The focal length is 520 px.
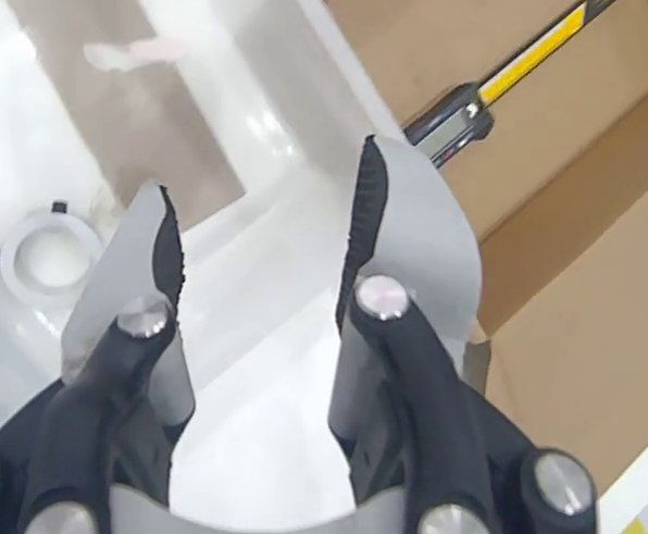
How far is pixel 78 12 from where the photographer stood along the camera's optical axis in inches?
9.13

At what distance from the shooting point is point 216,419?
320mm

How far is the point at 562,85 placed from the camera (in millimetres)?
362

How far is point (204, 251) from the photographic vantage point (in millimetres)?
291

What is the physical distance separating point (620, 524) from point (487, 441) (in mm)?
522

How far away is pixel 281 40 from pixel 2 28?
0.137 m

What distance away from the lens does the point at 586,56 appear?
36.5 centimetres

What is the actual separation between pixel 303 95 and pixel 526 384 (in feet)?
0.734

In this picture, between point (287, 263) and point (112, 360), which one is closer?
point (112, 360)

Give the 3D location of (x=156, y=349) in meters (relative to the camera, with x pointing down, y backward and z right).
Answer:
(0.013, -0.083, -0.027)

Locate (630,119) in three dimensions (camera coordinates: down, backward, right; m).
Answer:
(-0.107, -0.386, 0.223)

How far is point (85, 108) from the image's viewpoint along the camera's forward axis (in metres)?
0.245

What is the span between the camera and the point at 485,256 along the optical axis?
35.4cm

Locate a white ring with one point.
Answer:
(48, 252)

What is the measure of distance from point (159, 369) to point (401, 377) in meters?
0.037

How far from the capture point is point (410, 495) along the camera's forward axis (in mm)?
68

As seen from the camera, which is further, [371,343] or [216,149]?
[216,149]

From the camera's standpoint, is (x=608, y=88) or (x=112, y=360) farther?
(x=608, y=88)
